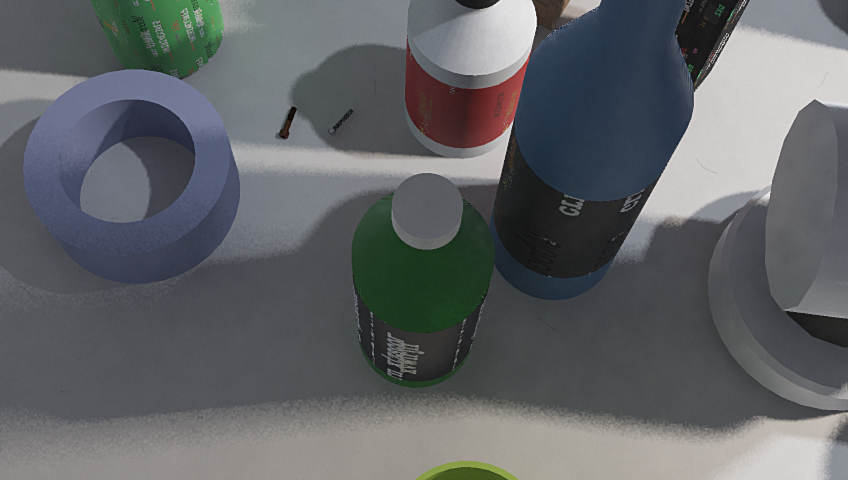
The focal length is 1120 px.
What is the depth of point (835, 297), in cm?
51.8
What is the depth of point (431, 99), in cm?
62.8
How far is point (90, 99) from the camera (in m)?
0.639
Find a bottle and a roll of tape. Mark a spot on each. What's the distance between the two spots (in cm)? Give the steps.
Bottle: at (420, 280), depth ≈ 49.5 cm
Roll of tape: at (107, 125), depth ≈ 65.9 cm
Difference across the image ≈ 20.3 cm
Depth difference = 65.9 − 49.5 = 16.4 cm
Distance = √(difference across the image² + depth difference²) = √(20.3² + 16.4²) = 26.1 cm
